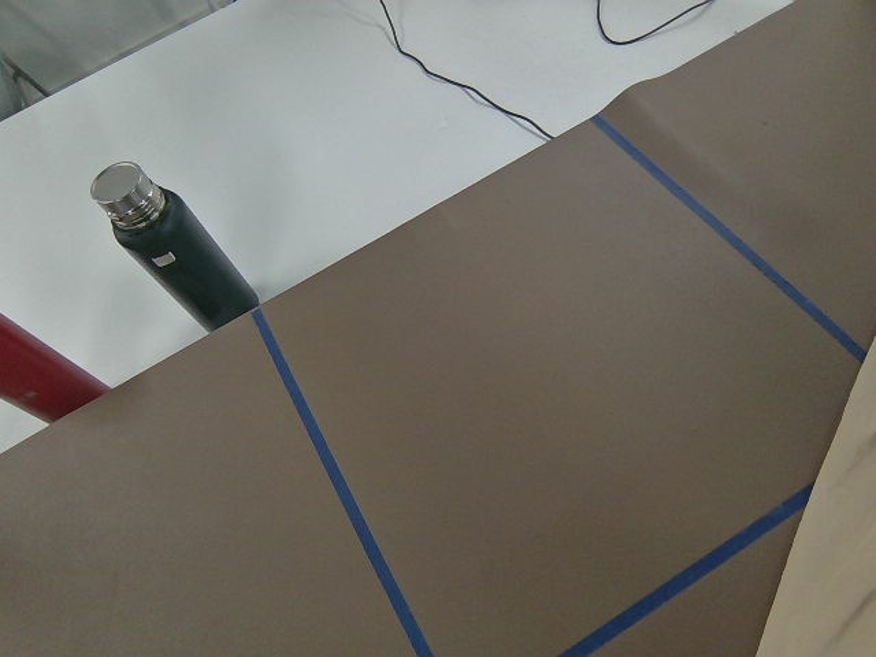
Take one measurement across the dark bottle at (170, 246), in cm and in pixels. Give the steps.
Physical span ≈ 6.5 cm
Opposite edges: (147, 270), (196, 221)
Span in the image = √((196 - 147)² + (270 - 221)²) = 69 px
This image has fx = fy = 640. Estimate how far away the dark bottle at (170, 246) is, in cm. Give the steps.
Depth = focal length · physical span / span in the image = 640 · 6.5 / 69 = 60.3 cm
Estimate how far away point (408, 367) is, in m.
0.560
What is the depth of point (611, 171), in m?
0.627
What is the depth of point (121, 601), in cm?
50.2
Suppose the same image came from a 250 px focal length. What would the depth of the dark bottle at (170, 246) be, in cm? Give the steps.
Depth = focal length · physical span / span in the image = 250 · 6.5 / 69 = 23.6 cm
